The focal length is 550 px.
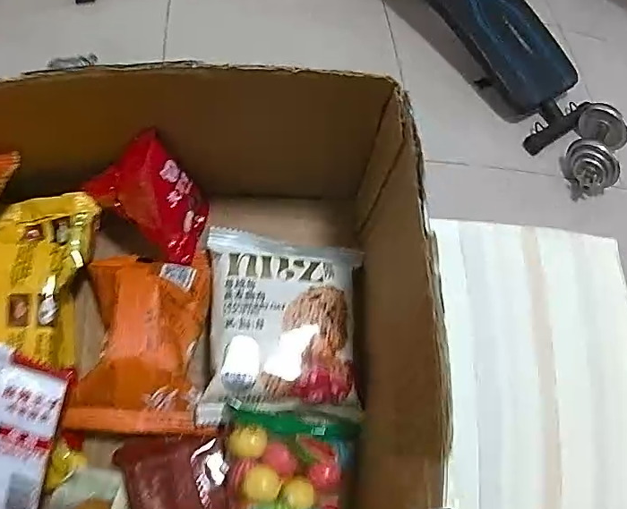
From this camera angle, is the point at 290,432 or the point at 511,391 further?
the point at 511,391

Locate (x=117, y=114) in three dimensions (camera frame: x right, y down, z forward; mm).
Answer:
(-90, -70, 248)

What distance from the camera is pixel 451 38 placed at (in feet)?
4.632

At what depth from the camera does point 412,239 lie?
22.1 cm

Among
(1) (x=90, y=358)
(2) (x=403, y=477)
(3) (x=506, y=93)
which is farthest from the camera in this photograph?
(3) (x=506, y=93)

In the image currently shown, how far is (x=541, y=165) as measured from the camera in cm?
126.7

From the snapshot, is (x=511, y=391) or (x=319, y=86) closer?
(x=319, y=86)

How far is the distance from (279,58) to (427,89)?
36.7cm

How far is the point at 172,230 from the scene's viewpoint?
272 mm

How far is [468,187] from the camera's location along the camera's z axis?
3.972ft

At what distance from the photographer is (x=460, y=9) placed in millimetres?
1251

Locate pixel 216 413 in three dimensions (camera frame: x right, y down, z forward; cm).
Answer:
(-4.5, 7.5, 25.0)

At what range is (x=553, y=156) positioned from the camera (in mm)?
1284

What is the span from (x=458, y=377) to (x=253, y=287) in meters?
0.128

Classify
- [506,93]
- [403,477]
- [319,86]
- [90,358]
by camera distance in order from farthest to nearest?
[506,93]
[90,358]
[319,86]
[403,477]

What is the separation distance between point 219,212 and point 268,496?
6.41 inches

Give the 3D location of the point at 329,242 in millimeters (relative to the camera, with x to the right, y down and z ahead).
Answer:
(9, -7, 313)

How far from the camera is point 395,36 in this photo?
1387 millimetres

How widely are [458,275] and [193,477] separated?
19.1cm

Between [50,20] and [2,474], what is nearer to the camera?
[2,474]

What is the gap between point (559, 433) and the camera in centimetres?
29.4

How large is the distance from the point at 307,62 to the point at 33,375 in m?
1.223

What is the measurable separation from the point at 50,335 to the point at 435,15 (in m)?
1.486
